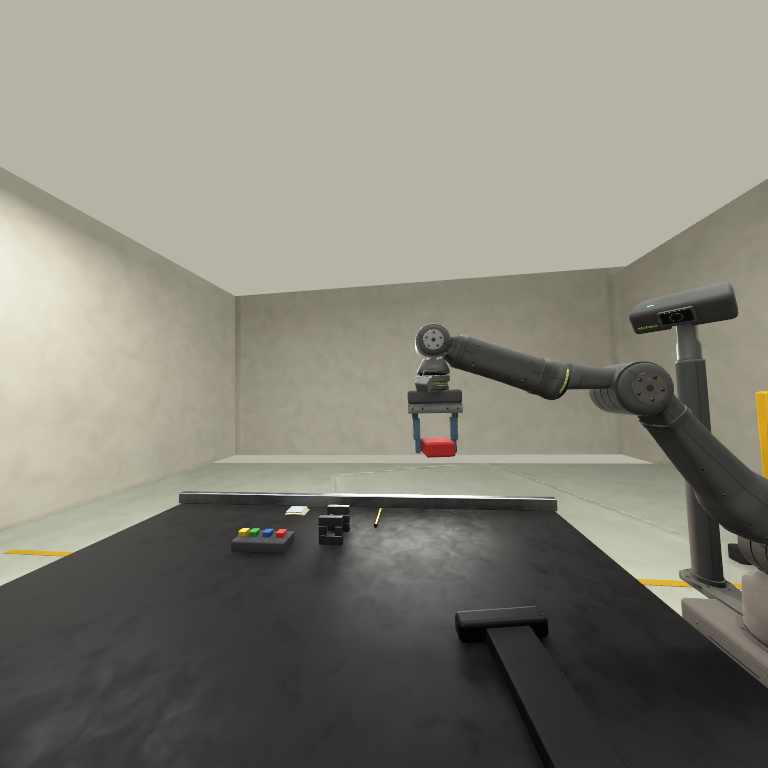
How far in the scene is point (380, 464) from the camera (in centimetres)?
539.6

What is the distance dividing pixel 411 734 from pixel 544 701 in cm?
19.9

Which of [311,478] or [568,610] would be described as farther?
[311,478]

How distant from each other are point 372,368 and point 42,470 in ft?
16.902

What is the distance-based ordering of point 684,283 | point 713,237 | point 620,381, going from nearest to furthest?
1. point 620,381
2. point 713,237
3. point 684,283

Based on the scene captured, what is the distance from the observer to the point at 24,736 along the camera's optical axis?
15.68 inches

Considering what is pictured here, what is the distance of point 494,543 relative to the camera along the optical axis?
2.883 ft

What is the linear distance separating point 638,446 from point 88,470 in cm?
909.9

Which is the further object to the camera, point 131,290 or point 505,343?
point 505,343

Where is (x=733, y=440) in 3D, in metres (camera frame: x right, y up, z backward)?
(4.716, -0.762, -3.670)

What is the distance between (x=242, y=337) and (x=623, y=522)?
25.224ft

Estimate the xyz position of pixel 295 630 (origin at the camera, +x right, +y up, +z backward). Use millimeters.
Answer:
(-185, -515, -568)

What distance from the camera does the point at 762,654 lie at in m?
0.490

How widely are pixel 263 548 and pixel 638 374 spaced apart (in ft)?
3.492

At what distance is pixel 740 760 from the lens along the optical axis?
0.352m

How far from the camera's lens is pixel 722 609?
0.592 metres

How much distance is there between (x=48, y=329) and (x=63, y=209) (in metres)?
1.615

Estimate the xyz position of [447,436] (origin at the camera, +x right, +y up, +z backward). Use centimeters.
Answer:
(143.2, -118.4, -613.3)

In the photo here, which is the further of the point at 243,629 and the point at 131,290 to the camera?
the point at 131,290

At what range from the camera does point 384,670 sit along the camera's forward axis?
18.90 inches

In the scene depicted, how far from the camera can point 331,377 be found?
6518 millimetres

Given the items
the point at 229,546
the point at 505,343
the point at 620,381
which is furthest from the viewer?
the point at 505,343

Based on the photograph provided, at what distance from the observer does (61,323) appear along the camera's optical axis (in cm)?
349.4
